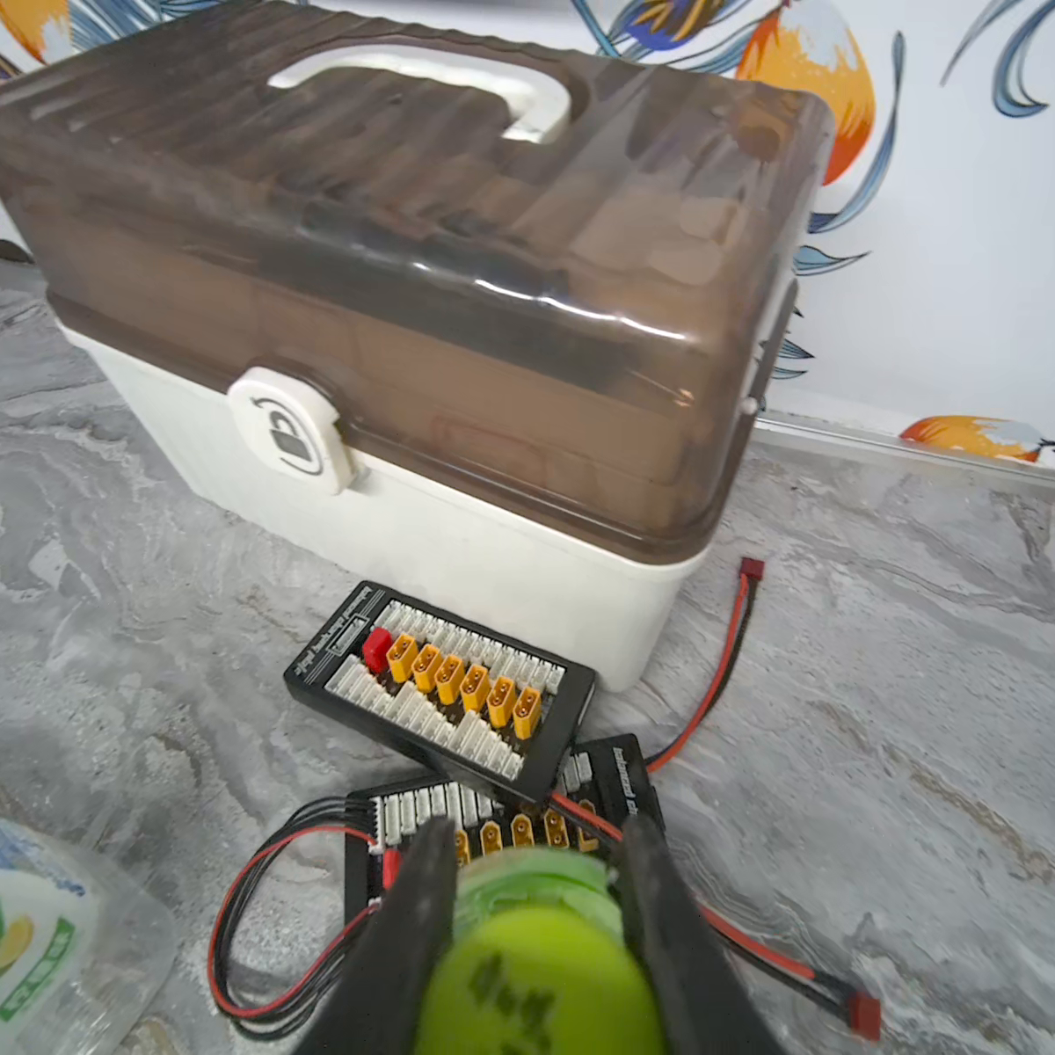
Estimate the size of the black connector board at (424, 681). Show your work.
True size ≈ 13.9 cm
Edge pixels: (315, 634), (568, 744)
Size in the image = √((568 − 315)² + (744 − 634)²) = 276 px
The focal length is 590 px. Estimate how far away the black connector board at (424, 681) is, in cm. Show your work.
Distance from the camera = focal length × true size ÷ size in the image = 590 × 13.9 ÷ 276 = 29.7 cm
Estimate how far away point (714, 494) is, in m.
0.20
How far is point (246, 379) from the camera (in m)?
0.23
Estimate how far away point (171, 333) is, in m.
0.26
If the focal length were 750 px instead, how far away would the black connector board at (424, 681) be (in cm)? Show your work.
Distance from the camera = focal length × true size ÷ size in the image = 750 × 13.9 ÷ 276 = 37.8 cm
